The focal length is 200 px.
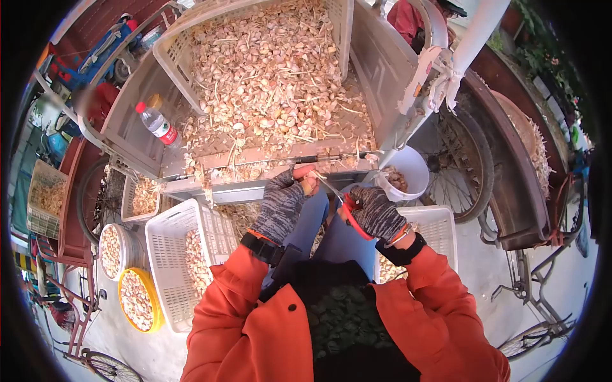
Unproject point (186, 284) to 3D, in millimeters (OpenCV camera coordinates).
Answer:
(-613, 456, 788)

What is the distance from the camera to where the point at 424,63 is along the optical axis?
0.206 metres

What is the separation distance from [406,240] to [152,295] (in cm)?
95.3

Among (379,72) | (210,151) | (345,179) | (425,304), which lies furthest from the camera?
(345,179)

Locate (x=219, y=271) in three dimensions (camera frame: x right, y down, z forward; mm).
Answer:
(-139, 123, 275)

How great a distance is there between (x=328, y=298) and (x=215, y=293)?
0.178 m

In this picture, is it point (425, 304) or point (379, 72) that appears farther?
point (379, 72)

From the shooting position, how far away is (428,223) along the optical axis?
843 millimetres

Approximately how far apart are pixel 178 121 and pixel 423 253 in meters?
0.858

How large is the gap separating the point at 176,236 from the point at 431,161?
1.315m

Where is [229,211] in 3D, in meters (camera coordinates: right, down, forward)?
(-0.398, 0.083, 0.959)

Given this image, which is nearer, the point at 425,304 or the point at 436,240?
the point at 425,304

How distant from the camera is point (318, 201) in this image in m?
0.490

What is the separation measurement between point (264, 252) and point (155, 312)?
0.757 metres

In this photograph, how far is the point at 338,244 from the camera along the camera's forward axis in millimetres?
474

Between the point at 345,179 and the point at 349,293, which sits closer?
the point at 349,293

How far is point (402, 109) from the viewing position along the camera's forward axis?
1.048 feet

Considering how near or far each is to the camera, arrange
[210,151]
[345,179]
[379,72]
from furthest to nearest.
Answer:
[345,179], [210,151], [379,72]

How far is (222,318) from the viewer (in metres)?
0.238

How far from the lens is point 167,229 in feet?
2.595

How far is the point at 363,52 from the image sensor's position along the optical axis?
21.55 inches

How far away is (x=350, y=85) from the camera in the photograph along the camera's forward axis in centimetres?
60.1

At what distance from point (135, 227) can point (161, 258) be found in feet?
1.908
